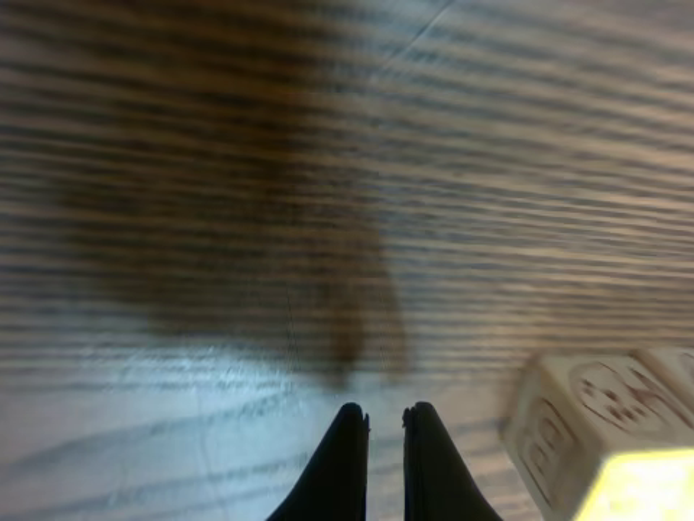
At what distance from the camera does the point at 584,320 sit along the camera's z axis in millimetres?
107

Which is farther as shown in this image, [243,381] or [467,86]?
[243,381]

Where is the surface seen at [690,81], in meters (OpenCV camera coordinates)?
(0.065, -0.034, 0.084)

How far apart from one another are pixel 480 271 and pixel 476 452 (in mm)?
55

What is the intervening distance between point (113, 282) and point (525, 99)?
7.9 centimetres

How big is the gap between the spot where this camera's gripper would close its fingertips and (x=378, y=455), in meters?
0.03

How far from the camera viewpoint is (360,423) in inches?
3.31

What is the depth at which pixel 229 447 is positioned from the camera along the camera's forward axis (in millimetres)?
106

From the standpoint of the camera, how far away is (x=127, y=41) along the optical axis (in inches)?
2.69

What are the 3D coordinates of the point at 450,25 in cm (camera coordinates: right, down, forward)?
(1.7, -3.7, 7.4)

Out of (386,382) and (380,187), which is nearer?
(380,187)

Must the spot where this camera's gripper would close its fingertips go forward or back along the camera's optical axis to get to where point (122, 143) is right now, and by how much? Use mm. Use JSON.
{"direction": "back", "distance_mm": 20}

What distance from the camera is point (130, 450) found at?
0.10 meters

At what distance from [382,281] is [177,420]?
52 millimetres

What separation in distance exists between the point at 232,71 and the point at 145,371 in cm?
5.9

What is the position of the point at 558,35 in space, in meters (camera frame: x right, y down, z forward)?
(0.036, -0.038, 0.077)

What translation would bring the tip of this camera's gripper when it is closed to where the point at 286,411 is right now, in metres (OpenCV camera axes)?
(-0.019, -0.001, 0.009)

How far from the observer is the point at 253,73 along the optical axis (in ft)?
0.24

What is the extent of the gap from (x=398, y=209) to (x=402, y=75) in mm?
23

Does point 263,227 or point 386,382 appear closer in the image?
point 263,227

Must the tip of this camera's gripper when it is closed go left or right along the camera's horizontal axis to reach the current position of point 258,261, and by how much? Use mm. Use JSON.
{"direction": "left", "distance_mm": 22}

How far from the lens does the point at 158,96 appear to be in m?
0.07

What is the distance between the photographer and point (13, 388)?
0.09 m

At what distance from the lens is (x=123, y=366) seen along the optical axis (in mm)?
92
